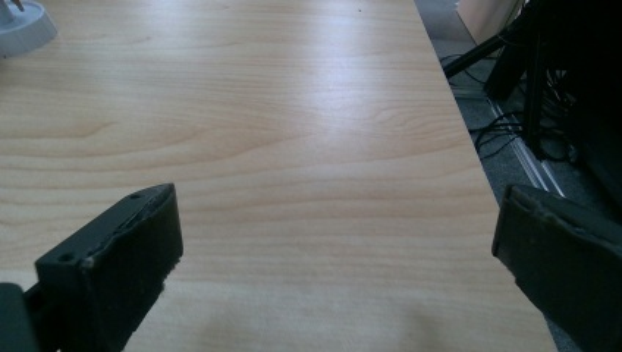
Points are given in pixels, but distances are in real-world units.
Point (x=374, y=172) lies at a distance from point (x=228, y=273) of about 3.3 inches.
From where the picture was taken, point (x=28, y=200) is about 5.5 inches away.
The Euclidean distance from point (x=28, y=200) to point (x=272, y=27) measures 7.8 inches.
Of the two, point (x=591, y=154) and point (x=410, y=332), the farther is point (x=591, y=154).
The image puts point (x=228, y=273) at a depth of 4.8 inches.
